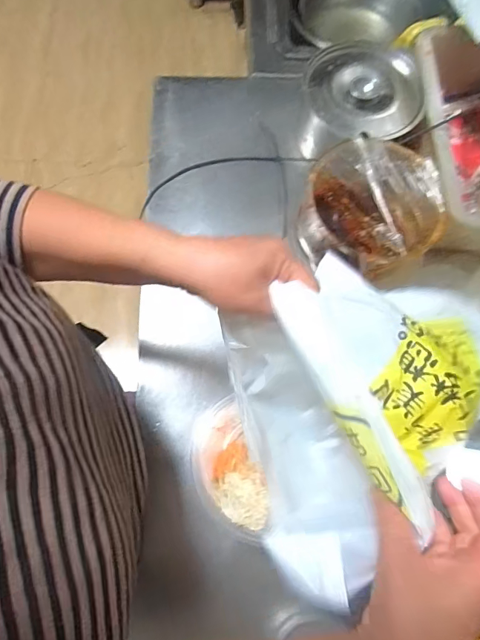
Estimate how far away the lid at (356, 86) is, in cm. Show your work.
Opposite edges: (305, 92), (424, 92)
Real size ≈ 17.0 cm
Size in the image = 424 − 305 = 119 px
Focal length ≈ 410 px
Distance = focal length × real size / size in the image = 410 × 17.0 / 119 = 58.6 cm
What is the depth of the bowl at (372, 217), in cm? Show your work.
Opposite edges: (299, 212), (447, 213)
Real size ≈ 19.7 cm
Size in the image = √((447 − 299)² + (213 − 212)²) = 148 px
Distance = focal length × real size / size in the image = 410 × 19.7 / 148 = 54.6 cm
